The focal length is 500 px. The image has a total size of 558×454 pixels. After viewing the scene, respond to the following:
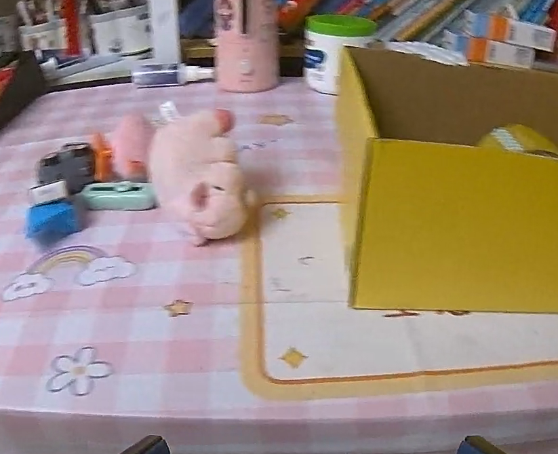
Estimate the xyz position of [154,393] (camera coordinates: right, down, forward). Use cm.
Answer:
(-7.2, 9.3, 27.1)

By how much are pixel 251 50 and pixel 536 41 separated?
48.3 centimetres

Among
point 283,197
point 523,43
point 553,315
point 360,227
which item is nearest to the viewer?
point 360,227

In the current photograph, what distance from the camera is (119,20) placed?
0.87 metres

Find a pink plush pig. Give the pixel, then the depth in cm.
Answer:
(201, 176), 37.0 cm

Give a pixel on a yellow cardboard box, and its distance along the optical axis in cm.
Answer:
(506,237), 28.8 cm

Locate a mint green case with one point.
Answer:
[119,195]

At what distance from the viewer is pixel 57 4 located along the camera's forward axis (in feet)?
2.92

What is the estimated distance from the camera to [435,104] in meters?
0.46

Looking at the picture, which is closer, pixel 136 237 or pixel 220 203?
pixel 220 203

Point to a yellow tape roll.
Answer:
(519, 140)

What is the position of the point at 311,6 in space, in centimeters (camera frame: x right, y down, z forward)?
(4.8, -36.7, 78.2)

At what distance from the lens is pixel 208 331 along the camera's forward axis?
1.026ft

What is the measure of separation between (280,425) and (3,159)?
49.4 cm

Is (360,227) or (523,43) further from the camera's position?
(523,43)

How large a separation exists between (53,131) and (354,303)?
48.5 centimetres

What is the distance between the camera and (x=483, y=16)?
73.4 centimetres

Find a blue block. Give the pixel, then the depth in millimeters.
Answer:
(53, 220), 389 millimeters

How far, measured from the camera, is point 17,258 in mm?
382

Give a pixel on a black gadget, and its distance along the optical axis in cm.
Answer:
[65,166], 45.0 cm

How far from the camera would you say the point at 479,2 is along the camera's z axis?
2.527 ft

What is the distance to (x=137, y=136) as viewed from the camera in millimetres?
447

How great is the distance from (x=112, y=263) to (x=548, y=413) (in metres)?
0.32
